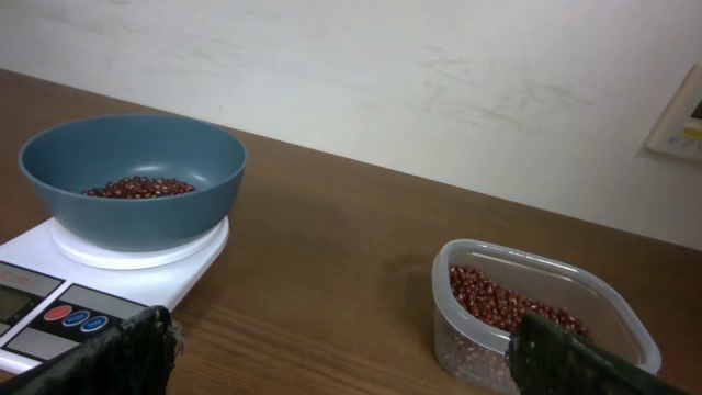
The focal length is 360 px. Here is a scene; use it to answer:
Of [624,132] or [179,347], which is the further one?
[624,132]

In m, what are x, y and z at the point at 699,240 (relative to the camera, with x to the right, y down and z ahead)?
(0.578, 0.072, 0.581)

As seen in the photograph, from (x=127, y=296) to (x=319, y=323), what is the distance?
0.504 ft

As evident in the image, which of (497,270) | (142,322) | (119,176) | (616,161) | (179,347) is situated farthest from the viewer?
(616,161)

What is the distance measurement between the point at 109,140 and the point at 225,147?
112mm

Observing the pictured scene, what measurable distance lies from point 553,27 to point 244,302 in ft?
1.744

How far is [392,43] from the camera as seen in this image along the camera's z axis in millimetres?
543

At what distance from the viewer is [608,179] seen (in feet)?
1.859

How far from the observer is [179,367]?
0.836 ft

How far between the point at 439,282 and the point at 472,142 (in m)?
0.368

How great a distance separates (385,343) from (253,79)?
1.604ft

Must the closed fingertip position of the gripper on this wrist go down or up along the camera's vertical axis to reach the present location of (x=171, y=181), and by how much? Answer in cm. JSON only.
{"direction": "up", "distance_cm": 5.1}

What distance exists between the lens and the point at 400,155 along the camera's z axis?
61.8 cm

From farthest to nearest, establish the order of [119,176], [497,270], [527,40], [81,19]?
[81,19] > [527,40] > [119,176] > [497,270]

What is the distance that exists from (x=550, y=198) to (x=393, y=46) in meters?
0.362

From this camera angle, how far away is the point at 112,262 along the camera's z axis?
284 mm

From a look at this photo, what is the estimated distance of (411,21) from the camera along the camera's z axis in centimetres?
52.4

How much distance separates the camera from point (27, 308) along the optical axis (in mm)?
251

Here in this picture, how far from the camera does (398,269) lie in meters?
0.398

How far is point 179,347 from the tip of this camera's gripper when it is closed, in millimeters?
229

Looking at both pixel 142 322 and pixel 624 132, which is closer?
pixel 142 322

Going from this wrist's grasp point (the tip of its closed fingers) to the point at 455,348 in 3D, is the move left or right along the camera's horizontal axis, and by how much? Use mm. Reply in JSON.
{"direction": "right", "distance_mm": 82}

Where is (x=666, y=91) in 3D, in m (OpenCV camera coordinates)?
(0.449, -0.148, 0.498)

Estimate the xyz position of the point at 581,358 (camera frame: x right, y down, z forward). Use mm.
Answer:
(46, 32, 70)

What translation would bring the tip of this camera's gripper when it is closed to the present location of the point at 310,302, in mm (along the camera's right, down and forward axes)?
(-34, 63, 237)

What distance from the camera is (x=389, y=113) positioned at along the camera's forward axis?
590 millimetres

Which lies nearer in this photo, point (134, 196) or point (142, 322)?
point (142, 322)
